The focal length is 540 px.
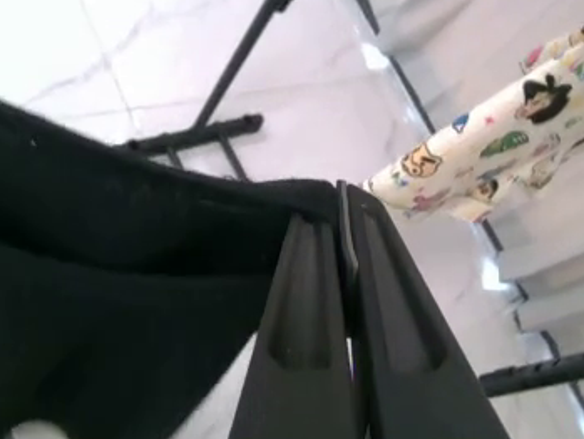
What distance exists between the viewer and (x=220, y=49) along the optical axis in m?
1.416

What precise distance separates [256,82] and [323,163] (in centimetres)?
27.9

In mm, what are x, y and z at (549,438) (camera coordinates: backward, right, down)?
(-1427, 681, 577)

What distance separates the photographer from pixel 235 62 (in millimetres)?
1032

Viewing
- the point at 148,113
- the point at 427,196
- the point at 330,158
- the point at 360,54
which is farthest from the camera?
the point at 360,54

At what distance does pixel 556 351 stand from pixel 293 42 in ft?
3.810

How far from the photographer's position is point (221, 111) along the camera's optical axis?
1343 millimetres

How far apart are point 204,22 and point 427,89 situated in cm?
70.5

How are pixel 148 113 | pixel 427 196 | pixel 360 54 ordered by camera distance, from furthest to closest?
pixel 360 54 → pixel 148 113 → pixel 427 196

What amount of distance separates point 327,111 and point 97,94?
0.619 meters

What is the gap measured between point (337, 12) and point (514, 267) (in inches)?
37.13

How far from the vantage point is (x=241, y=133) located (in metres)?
1.336

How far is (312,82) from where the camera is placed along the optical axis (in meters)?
1.533

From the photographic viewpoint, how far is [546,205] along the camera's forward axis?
1484 mm

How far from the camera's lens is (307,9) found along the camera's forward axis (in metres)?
1.644

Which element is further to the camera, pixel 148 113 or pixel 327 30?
pixel 327 30

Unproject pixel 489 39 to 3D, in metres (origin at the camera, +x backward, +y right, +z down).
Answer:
(-1.466, 0.538, -0.493)

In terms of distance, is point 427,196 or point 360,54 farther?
point 360,54

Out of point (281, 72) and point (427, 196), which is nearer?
point (427, 196)

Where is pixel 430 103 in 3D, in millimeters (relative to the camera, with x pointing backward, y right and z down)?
(-1669, 428, -362)

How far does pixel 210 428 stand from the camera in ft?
3.396

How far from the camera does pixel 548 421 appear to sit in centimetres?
144.4

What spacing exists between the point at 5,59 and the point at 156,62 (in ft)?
1.092
